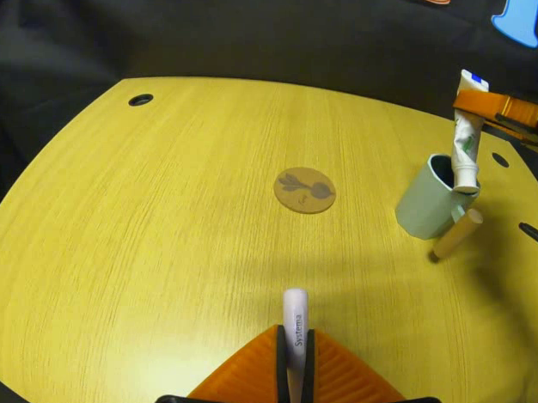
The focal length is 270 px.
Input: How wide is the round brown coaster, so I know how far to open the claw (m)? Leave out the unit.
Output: 0.082
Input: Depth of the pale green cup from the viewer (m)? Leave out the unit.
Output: 0.279
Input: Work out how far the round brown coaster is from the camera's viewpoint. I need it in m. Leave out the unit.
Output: 0.353
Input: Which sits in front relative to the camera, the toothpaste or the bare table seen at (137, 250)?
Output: toothpaste
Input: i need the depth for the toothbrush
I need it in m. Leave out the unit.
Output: 0.138
